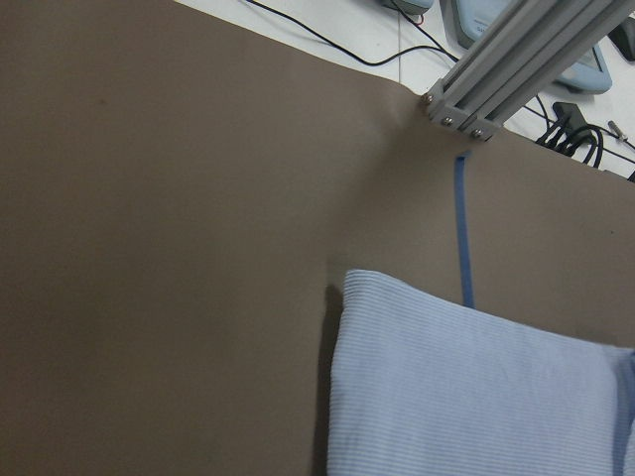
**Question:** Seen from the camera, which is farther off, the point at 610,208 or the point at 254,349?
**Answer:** the point at 610,208

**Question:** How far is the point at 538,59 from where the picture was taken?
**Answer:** 34.5 cm

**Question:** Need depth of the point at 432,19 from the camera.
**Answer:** 68.1 cm

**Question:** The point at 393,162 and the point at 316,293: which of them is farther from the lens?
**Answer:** the point at 393,162

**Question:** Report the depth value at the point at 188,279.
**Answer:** 26.7 cm

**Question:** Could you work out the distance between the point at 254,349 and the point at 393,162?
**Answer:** 19.1 cm

